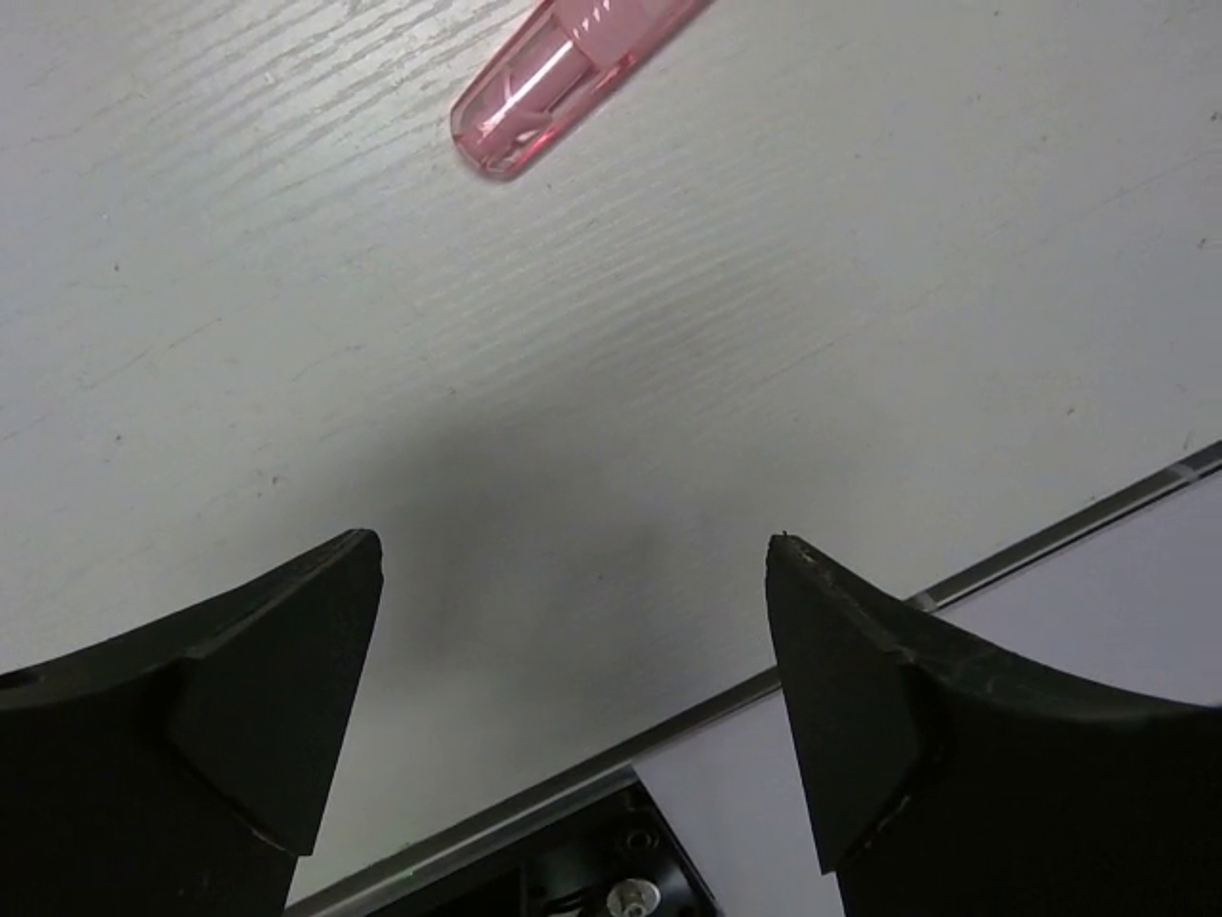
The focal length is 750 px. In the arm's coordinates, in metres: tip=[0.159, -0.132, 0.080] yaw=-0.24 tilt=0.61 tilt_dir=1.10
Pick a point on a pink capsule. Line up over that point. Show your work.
Pink capsule: pixel (573, 77)
Spot straight below the gripper: (541, 451)
Offset right in the picture ≈ 0.008 m
Offset up in the picture ≈ 0.097 m
Picture right, in the arm's axes = (cos(yaw), sin(yaw)) = (cos(-0.24), sin(-0.24)) = (0.971, -0.238)
Picture up, in the arm's axes = (-sin(yaw), cos(yaw)) = (0.238, 0.971)
Move = offset right * picture right + offset up * picture up = 0.008 * (0.971, -0.238) + 0.097 * (0.238, 0.971) = (0.031, 0.092) m
New position = tip + move = (0.159, -0.132) + (0.031, 0.092) = (0.190, -0.040) m
Distance to move = sqrt(0.031^2 + 0.092^2) = 0.097 m
Lined up already (within 0.02 m)? 0.097 >= 0.02, so no
